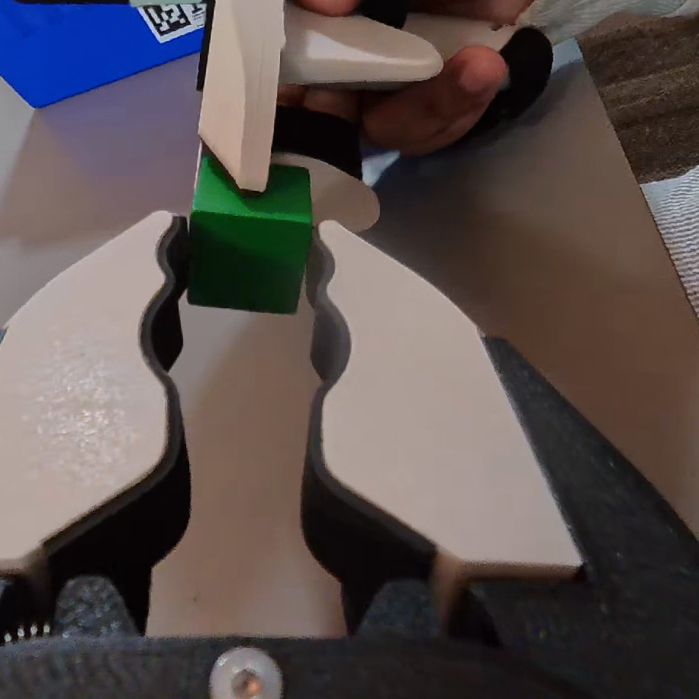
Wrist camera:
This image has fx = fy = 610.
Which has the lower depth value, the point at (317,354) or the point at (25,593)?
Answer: the point at (25,593)
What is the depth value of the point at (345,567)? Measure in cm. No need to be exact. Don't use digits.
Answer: eight centimetres
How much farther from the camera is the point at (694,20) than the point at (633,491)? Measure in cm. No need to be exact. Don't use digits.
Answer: one hundred seventeen centimetres
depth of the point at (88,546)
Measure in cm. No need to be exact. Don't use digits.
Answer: seven centimetres
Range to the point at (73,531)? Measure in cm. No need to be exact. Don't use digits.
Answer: seven centimetres
